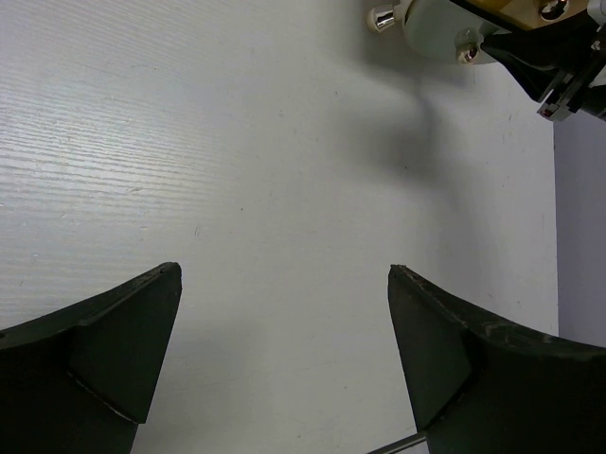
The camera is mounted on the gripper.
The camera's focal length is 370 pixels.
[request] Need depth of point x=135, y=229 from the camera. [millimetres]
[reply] approx. 239 millimetres
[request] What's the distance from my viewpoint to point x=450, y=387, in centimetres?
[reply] approx. 8.8 centimetres
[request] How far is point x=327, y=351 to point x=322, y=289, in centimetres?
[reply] approx. 5.5 centimetres
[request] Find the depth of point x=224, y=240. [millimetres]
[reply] approx. 275 millimetres
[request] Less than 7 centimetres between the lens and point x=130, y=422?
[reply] no
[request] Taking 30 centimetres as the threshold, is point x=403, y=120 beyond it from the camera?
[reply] yes
